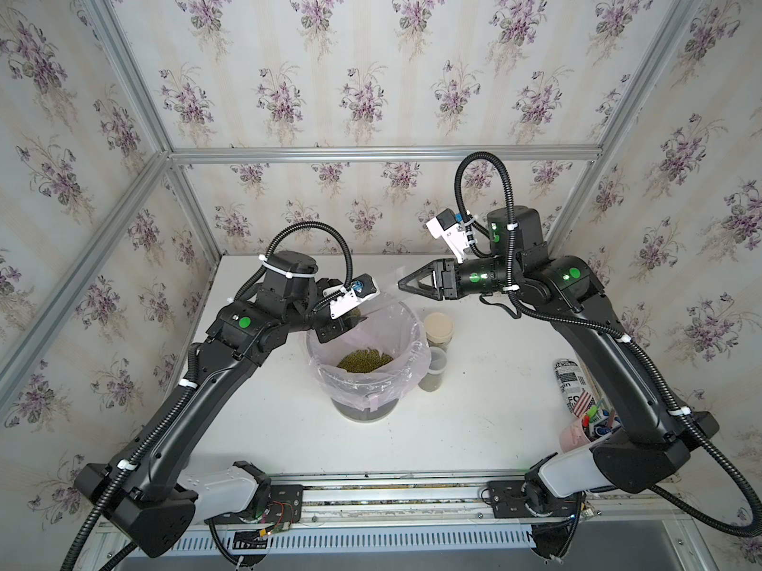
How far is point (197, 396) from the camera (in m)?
0.411
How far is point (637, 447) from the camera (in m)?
0.420
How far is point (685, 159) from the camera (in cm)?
75.6
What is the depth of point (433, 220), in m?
0.576
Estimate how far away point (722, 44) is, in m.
0.679
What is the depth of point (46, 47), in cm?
61.8
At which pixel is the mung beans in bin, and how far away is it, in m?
(362, 361), 0.933 m
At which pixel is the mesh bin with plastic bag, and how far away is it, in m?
(365, 372), 0.659 m
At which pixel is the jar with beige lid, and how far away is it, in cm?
(439, 332), 85.6 cm
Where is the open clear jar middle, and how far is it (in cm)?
(432, 382), 91.2 cm
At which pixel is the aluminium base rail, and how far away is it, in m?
(404, 515), 0.738 m
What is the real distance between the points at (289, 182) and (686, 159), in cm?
98.7
